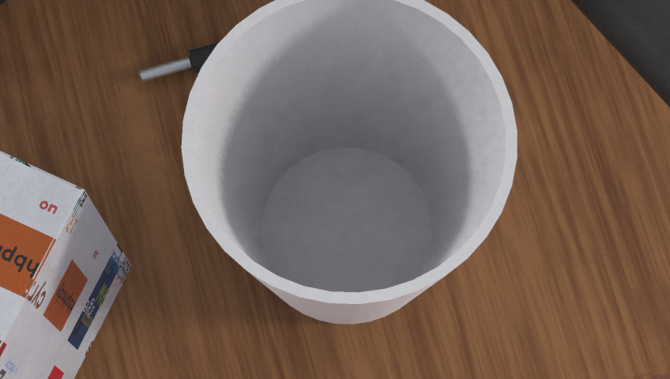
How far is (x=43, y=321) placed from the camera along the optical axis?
40.1 cm

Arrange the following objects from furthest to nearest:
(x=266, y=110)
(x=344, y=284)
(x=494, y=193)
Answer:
(x=344, y=284)
(x=266, y=110)
(x=494, y=193)

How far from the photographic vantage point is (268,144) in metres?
0.451

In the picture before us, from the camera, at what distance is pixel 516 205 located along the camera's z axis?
0.479 m

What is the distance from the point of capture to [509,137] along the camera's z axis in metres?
0.380

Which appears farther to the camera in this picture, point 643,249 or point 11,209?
point 643,249

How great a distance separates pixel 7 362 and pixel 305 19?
0.397ft

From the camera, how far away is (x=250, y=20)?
0.389 m

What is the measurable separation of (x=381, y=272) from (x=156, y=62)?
104mm

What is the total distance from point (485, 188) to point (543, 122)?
0.317ft

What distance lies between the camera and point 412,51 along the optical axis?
411 millimetres

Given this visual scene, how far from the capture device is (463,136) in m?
0.420

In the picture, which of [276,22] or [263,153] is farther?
[263,153]

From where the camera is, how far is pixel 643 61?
423mm

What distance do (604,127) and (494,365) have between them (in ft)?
0.289

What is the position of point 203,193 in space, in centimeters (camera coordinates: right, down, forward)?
(-3.4, 0.1, 37.8)

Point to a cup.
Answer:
[349,151]

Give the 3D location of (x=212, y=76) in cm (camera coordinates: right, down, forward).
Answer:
(-3.2, -3.0, 38.8)
